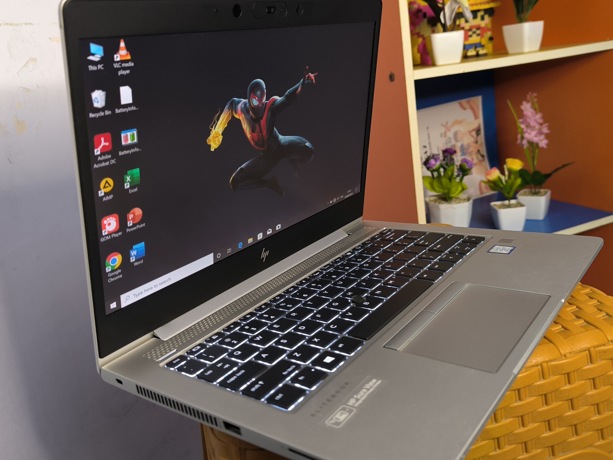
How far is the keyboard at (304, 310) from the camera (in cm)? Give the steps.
Endpoints: (220, 387), (473, 234)
Real size ≈ 22.0 cm
Size in pixels = √((473 − 220)² + (387 − 234)²) = 296 px
Focal length ≈ 540 px
Depth = focal length × real size ÷ size in pixels = 540 × 22.0 ÷ 296 = 40.1 cm
